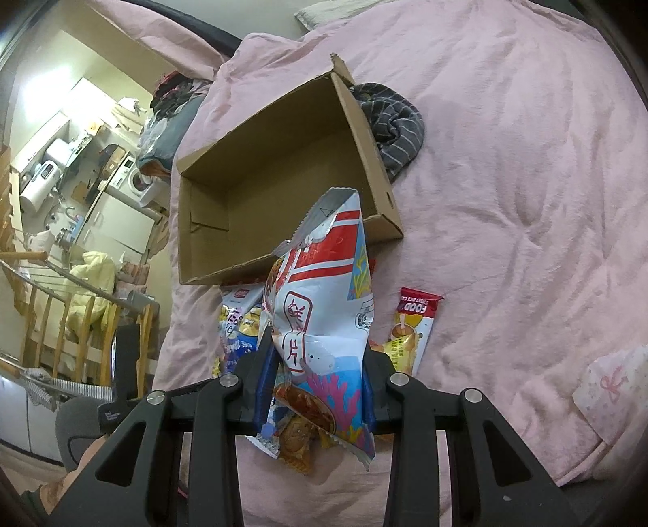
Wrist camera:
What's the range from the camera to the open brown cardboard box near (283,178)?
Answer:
About 355 mm.
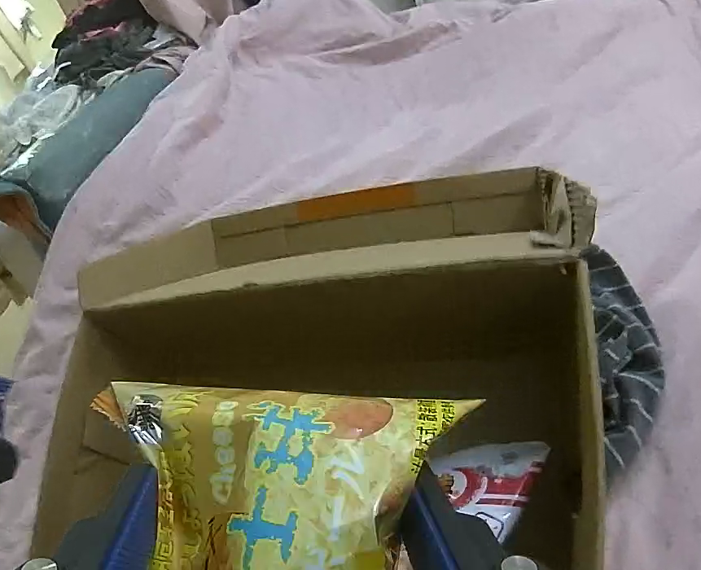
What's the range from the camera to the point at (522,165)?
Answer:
About 512 mm.
